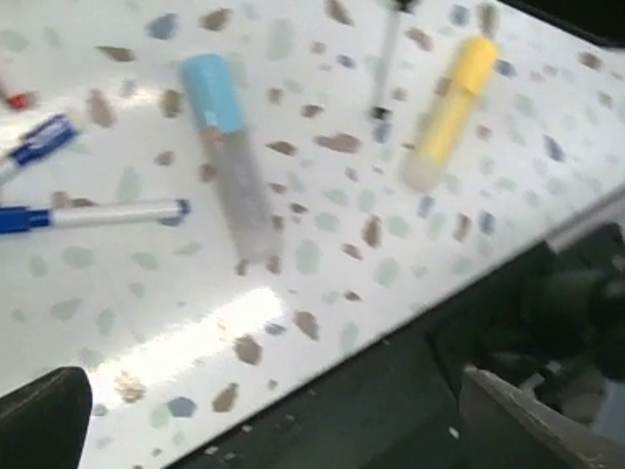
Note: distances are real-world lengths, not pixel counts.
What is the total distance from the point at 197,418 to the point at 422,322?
16.3 cm

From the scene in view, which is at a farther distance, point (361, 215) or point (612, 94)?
point (612, 94)

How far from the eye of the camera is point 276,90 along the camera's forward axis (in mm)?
392

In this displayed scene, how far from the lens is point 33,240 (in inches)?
12.72

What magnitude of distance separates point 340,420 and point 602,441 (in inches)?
12.03

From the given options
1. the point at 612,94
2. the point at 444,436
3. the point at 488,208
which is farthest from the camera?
the point at 612,94

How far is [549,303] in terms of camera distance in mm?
428

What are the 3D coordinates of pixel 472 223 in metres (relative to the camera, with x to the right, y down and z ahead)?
(0.112, -0.007, 0.454)

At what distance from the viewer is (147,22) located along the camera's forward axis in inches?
14.14

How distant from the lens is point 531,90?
1.604 ft

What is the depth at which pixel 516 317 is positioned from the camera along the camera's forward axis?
0.45 meters

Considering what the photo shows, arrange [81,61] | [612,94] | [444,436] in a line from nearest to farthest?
[81,61]
[444,436]
[612,94]

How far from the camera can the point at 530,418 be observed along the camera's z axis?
0.11 metres

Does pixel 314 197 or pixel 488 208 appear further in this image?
pixel 488 208

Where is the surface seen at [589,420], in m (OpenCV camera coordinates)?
(0.217, 0.145, 0.491)

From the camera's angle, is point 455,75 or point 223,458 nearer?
point 223,458

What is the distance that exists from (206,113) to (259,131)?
1.52 inches

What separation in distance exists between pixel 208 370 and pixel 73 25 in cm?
19.7

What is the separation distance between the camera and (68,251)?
33.0 cm

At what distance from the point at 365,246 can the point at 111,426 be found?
7.34 inches

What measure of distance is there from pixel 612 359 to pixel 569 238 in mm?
139

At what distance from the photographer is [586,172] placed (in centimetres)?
51.0

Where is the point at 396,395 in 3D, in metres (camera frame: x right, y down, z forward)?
(0.055, 0.104, 0.411)
